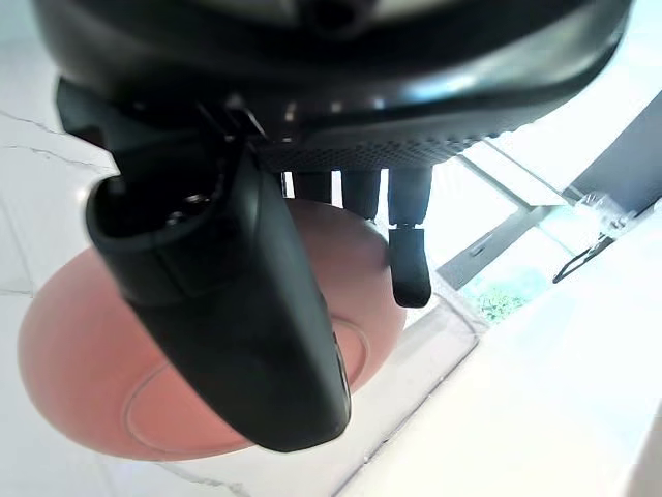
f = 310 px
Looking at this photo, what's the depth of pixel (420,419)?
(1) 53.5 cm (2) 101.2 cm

1

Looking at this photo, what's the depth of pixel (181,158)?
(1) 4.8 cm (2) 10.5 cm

1

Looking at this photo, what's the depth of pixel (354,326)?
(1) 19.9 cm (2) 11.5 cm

2

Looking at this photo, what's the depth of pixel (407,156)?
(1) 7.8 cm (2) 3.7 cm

1

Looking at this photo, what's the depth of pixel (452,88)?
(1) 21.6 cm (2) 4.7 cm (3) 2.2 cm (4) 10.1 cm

2

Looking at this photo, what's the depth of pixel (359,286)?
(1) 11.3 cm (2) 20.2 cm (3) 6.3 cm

1

